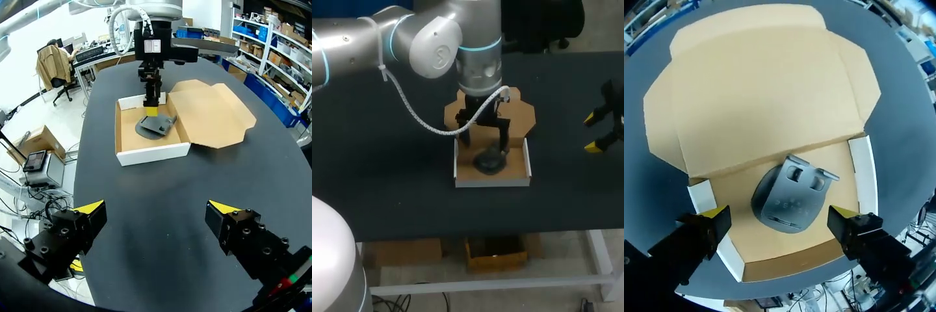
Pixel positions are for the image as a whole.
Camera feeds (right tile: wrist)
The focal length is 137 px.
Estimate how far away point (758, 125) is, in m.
0.117
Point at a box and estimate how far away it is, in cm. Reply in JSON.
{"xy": [861, 172], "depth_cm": 16.2}
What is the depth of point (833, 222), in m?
0.097
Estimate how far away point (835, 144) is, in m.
0.170
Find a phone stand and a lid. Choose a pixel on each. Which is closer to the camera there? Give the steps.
Phone stand: at (789, 197), depth ~ 14.5 cm
Lid: at (760, 91), depth ~ 11.2 cm
Depths: 11.2 < 14.5
Closer to the camera: lid
